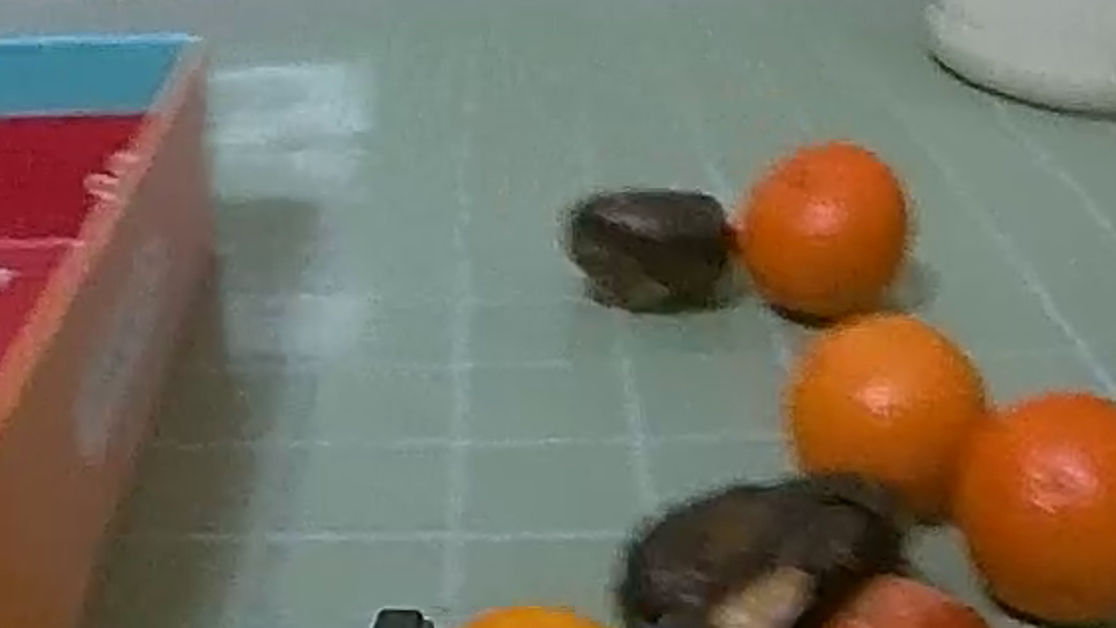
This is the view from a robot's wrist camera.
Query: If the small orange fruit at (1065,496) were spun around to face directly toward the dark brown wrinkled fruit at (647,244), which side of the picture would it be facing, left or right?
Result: left
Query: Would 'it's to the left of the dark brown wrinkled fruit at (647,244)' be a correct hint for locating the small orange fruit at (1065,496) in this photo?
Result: no
